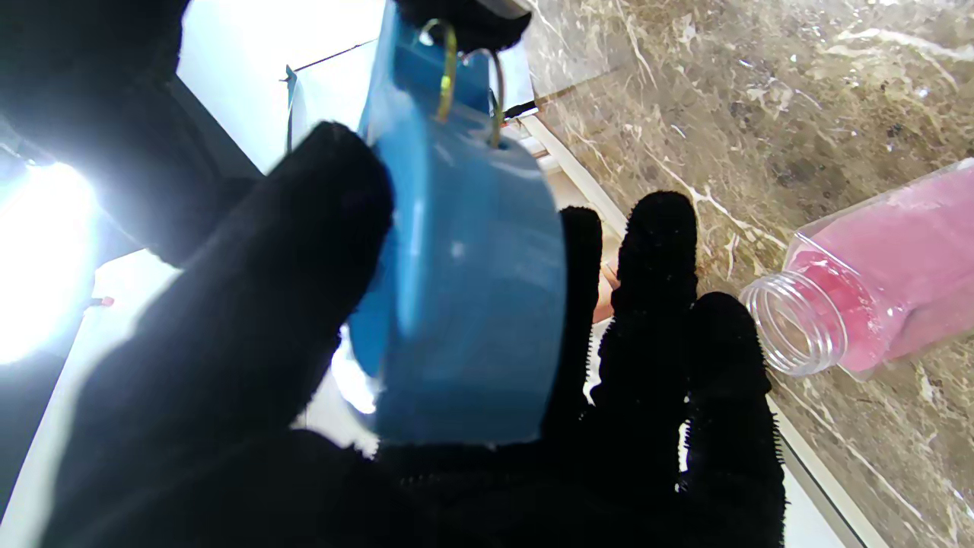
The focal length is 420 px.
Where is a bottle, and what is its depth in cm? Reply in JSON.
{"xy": [867, 297], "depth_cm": 16.8}
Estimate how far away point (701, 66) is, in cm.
35.7
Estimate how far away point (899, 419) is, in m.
0.303
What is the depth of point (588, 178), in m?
0.736
